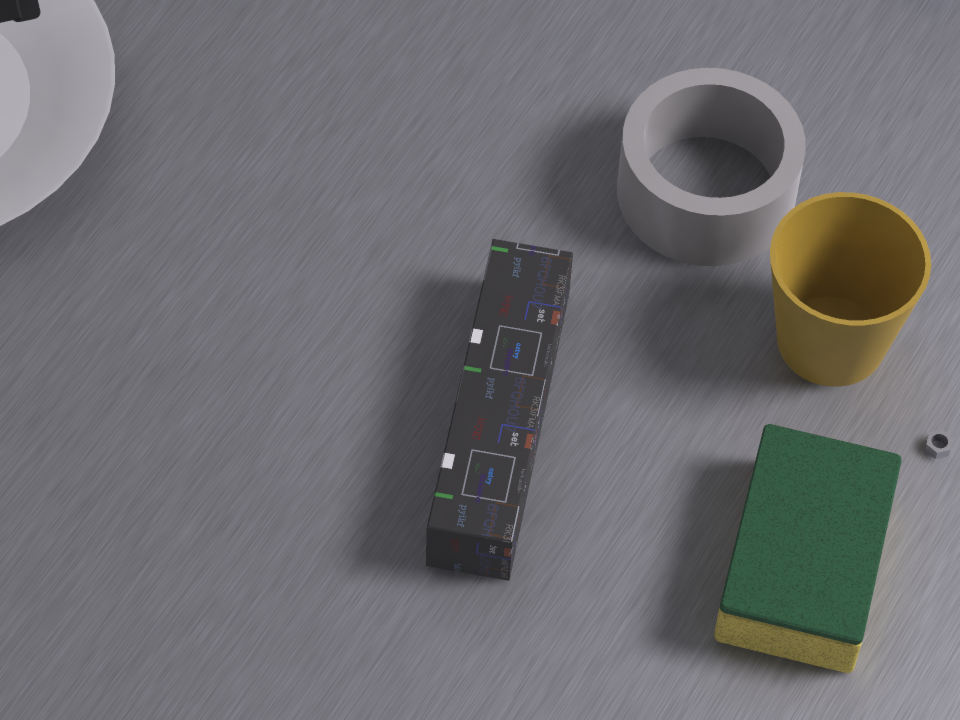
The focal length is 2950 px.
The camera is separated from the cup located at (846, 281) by 5.2 feet.
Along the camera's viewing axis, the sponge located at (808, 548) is 4.8 feet out.
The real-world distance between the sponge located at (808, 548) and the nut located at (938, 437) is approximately 0.4 feet.
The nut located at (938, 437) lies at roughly 5.1 feet from the camera.
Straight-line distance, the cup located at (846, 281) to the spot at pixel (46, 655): 1.5 feet.
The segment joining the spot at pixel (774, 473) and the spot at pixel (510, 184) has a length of 0.8 feet.
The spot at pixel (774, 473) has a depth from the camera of 4.9 feet.
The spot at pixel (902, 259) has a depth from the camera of 5.1 feet.
